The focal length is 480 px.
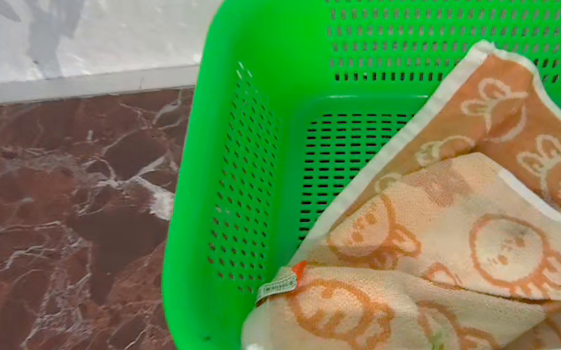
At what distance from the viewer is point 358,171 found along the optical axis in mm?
357

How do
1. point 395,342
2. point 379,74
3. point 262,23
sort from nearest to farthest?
point 395,342, point 262,23, point 379,74

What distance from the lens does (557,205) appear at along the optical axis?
31.0 centimetres

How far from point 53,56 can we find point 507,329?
423 millimetres

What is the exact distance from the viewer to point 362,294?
0.880 feet

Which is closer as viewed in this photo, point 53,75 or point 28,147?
point 28,147

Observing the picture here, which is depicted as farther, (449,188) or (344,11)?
(344,11)

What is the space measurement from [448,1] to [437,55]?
0.04 m

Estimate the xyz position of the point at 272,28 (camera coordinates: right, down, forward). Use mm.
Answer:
(-2, -89, 340)

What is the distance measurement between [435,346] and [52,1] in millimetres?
374

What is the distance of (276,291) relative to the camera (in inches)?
10.79

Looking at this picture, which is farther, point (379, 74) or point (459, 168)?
point (379, 74)

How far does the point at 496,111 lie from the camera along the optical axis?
34.2 cm

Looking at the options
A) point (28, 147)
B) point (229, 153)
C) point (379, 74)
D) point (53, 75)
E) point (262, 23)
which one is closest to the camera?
point (229, 153)

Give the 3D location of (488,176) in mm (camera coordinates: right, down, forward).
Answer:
(136, 2, 298)

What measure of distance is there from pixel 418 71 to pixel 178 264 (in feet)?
0.75

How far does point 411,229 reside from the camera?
30.3 centimetres

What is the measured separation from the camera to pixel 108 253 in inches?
14.50

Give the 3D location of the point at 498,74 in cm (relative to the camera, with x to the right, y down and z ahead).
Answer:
(16.2, -6.8, 34.4)

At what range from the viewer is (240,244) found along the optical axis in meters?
0.30

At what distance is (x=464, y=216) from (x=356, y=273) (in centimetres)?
7.7

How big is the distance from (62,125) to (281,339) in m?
0.28

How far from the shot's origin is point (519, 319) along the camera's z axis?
259 millimetres
